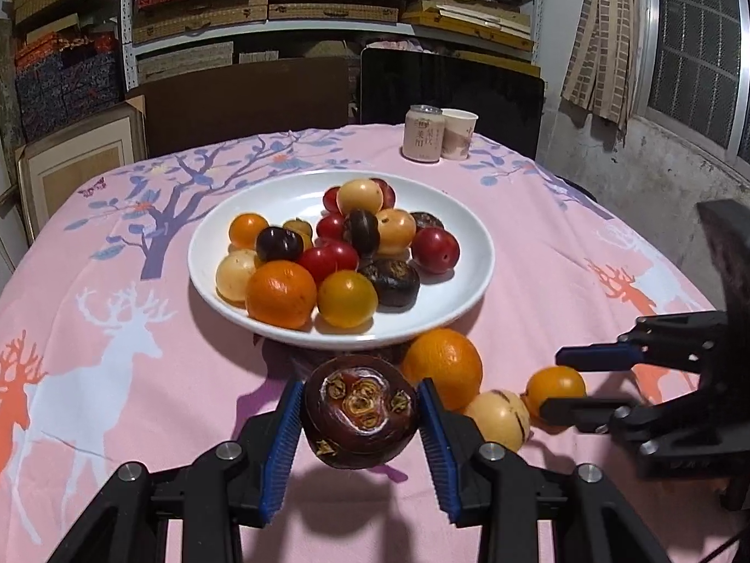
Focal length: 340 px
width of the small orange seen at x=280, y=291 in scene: 0.044 m
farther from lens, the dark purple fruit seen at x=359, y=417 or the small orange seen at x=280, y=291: The small orange
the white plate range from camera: 0.344 m
